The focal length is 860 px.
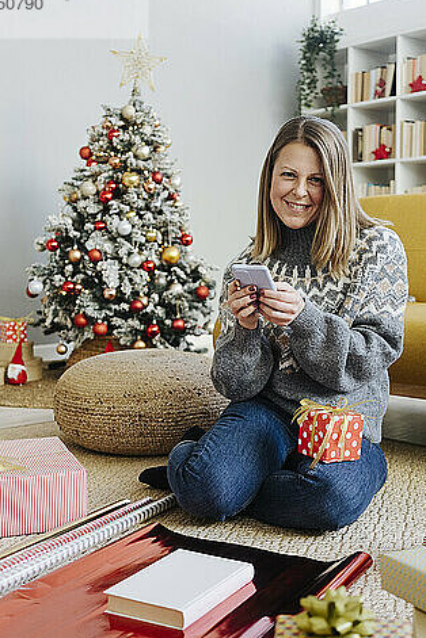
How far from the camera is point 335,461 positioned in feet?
5.88

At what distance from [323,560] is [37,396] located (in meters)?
2.32

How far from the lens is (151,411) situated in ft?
7.87

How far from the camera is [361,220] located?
2019mm

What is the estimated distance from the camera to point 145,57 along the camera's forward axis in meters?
5.11

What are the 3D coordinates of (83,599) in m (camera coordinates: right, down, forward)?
(-0.20, 0.44, 1.34)

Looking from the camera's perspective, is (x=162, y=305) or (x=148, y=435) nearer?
(x=148, y=435)

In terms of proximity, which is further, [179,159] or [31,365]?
[179,159]

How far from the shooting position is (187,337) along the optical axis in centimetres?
487

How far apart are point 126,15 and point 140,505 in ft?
13.1

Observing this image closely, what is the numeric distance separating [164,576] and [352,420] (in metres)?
0.62

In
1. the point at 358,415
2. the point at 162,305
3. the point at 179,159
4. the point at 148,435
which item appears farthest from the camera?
the point at 179,159

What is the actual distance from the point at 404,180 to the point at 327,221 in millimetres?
3915

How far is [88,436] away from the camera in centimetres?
246

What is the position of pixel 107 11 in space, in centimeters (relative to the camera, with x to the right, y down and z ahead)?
(-61, -178, 507)

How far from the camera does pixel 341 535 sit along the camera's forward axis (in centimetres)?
176

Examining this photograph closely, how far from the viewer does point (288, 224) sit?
1.98 metres

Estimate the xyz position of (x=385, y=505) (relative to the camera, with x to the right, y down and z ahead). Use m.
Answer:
(0.40, 0.43, 1.98)

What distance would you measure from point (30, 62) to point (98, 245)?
142 centimetres

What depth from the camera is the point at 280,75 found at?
5994 millimetres

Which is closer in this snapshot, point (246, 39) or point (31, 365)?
point (31, 365)

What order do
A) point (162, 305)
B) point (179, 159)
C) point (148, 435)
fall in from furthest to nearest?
1. point (179, 159)
2. point (162, 305)
3. point (148, 435)

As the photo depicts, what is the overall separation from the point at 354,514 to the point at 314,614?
34.3 inches
